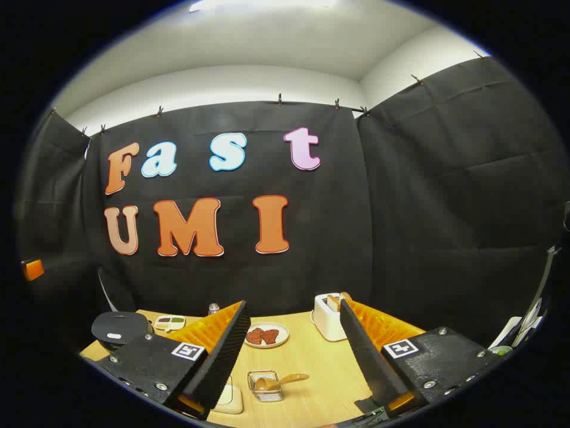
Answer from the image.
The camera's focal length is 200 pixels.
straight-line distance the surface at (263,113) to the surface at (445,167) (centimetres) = 97.5
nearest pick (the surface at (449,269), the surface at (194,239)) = surface at (449,269)
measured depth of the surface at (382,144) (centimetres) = 90.6
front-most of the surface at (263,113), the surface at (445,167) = surface at (445,167)
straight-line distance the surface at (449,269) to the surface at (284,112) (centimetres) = 122.5
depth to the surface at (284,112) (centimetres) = 95.9
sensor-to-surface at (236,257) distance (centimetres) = 86.1
